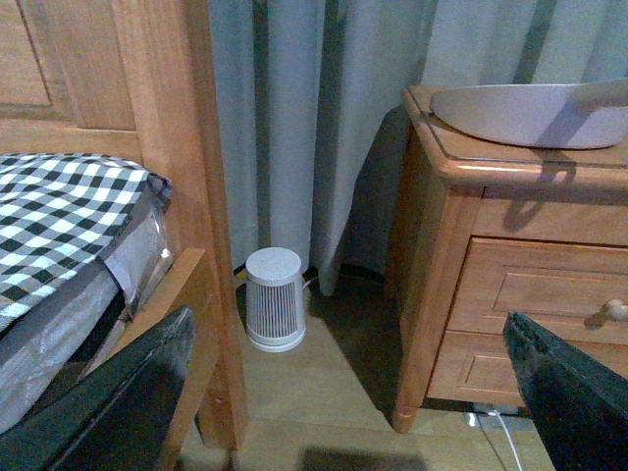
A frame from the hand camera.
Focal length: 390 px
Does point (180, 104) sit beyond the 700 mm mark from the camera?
nope
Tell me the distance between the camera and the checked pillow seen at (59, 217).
289 mm
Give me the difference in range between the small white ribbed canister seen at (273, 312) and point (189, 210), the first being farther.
404 mm
